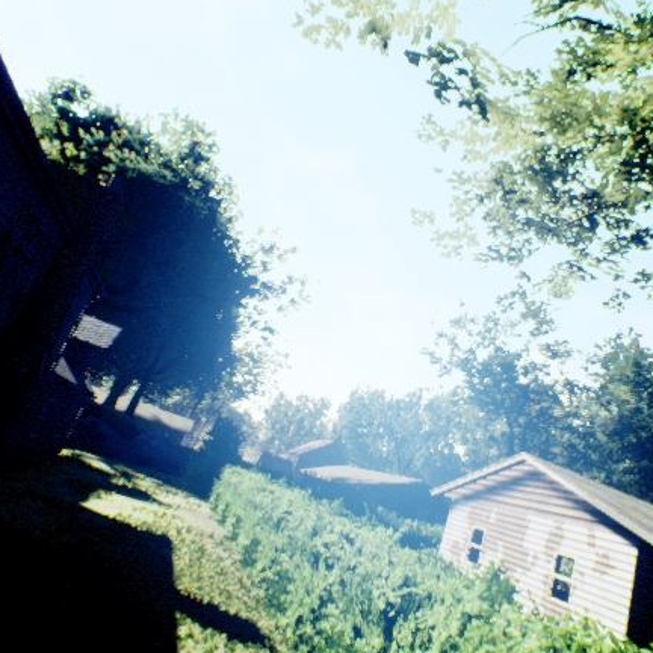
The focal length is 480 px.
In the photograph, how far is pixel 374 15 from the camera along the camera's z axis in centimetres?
288

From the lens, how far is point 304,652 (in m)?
8.66

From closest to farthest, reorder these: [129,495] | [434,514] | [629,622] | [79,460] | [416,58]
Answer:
[416,58] → [629,622] → [129,495] → [79,460] → [434,514]

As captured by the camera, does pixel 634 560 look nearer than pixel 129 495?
Yes

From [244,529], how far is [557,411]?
1521 inches

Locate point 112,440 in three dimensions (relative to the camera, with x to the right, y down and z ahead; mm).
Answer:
(-15870, 8750, 38350)

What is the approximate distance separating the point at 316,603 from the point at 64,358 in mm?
18930

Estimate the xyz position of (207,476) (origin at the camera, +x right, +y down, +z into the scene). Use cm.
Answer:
(-708, 930, 3033)

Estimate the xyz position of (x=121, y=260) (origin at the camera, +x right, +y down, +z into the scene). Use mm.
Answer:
(-19273, -6150, 49411)

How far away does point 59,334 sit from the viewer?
17924 mm

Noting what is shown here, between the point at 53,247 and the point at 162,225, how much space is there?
3257 centimetres

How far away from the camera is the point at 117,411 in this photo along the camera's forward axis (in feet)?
137

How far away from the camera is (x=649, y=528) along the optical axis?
12967mm

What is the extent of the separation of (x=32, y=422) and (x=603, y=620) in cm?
2058

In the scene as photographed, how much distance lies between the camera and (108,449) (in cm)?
3833

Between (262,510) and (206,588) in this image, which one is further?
(262,510)

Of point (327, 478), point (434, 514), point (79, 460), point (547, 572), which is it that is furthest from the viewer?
point (327, 478)

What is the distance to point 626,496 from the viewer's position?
1857 cm

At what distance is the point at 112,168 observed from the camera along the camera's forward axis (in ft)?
142

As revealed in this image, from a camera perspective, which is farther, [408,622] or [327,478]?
[327,478]

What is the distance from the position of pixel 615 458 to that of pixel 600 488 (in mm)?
65659

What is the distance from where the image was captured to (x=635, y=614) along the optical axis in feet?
40.8

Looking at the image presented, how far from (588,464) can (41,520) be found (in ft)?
235
